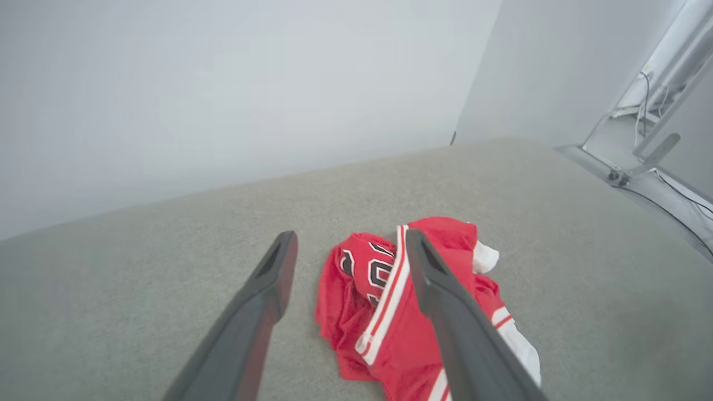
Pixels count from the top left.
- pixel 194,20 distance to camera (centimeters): 37.6
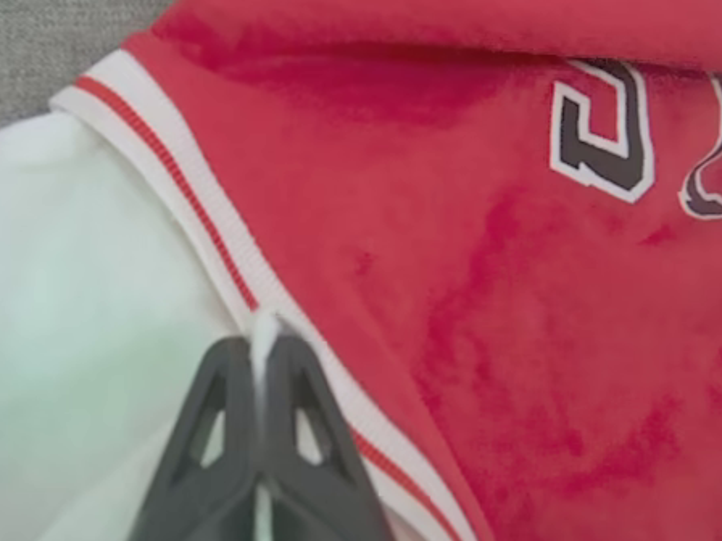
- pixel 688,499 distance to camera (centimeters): 16.2
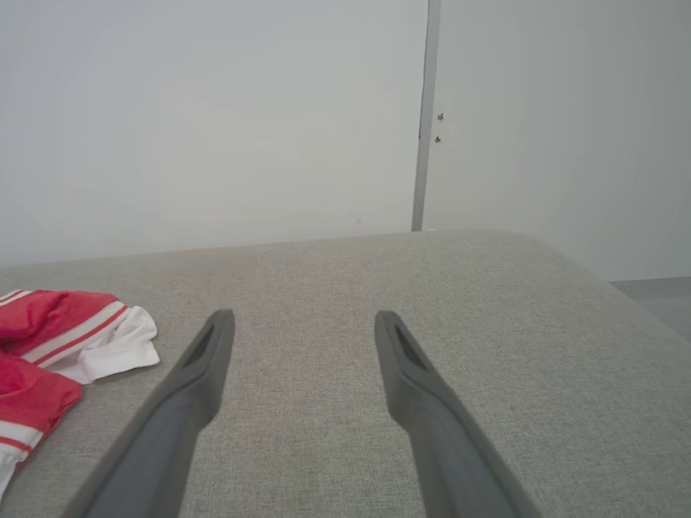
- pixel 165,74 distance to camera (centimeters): 49.9
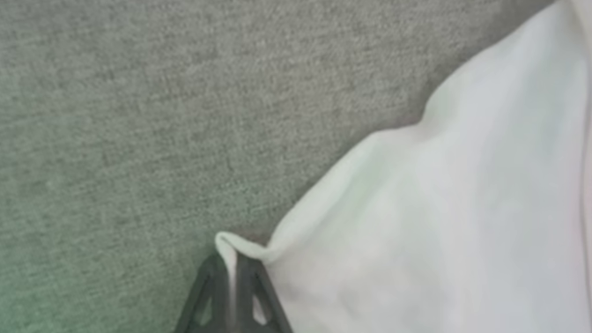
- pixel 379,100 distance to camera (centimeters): 9.7
